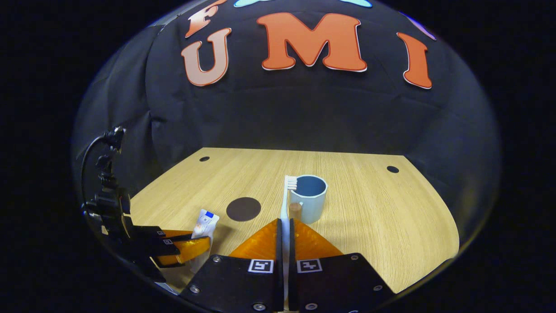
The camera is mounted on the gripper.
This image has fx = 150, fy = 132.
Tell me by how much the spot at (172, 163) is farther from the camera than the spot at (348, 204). 31.0cm.
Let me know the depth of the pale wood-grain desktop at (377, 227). 24.0cm.
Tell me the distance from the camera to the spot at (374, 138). 48.6cm.
